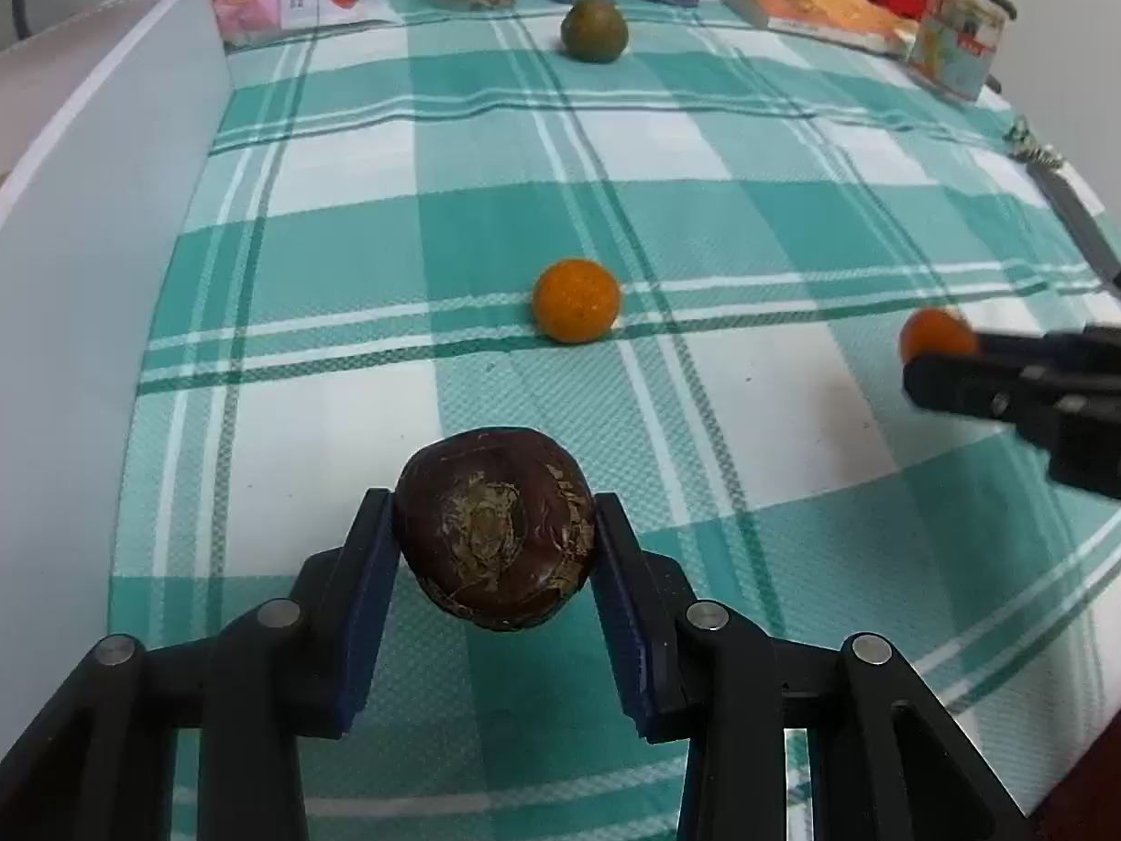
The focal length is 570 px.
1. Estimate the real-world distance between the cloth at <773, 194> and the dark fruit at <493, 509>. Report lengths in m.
A straight line from the cloth at <773, 194> to the dark fruit at <493, 509> would be 0.255 m long.
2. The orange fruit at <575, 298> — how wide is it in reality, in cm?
The width across the orange fruit at <575, 298> works out to 3.2 cm.
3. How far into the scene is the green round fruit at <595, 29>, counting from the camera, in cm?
The estimated depth of the green round fruit at <595, 29> from the camera is 34.1 cm.
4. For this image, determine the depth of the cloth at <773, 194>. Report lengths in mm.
The z-distance from the camera to the cloth at <773, 194> is 271 mm.
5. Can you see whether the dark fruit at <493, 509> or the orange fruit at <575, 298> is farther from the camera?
Between the dark fruit at <493, 509> and the orange fruit at <575, 298>, the more distant from the lens is the orange fruit.
